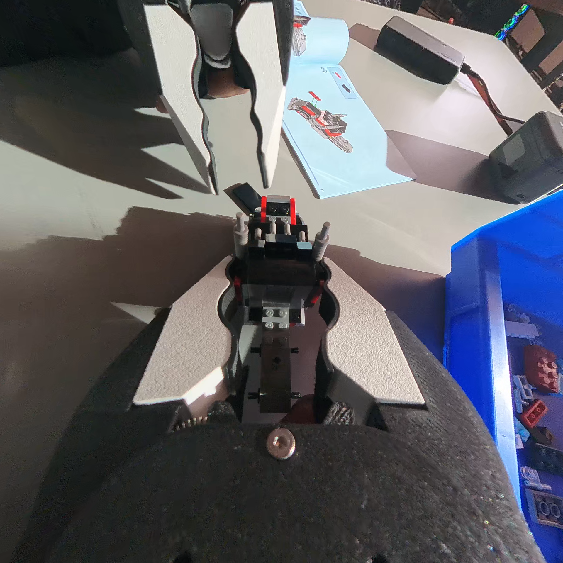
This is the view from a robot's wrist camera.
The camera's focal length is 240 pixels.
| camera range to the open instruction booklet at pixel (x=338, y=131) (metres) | 0.26 |
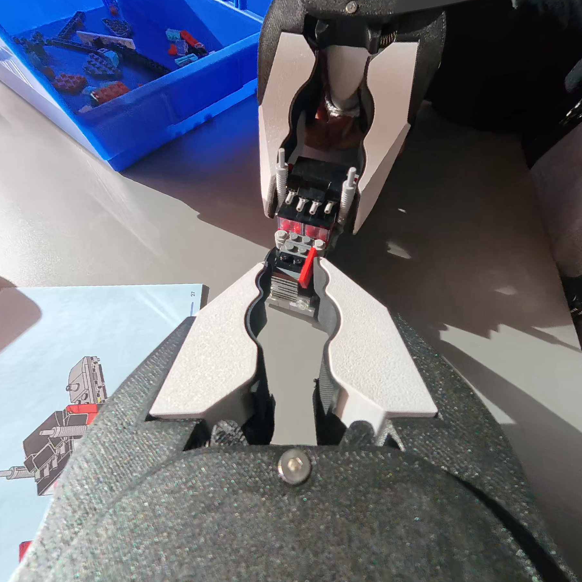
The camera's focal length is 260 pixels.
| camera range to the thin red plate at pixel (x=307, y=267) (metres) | 0.14 |
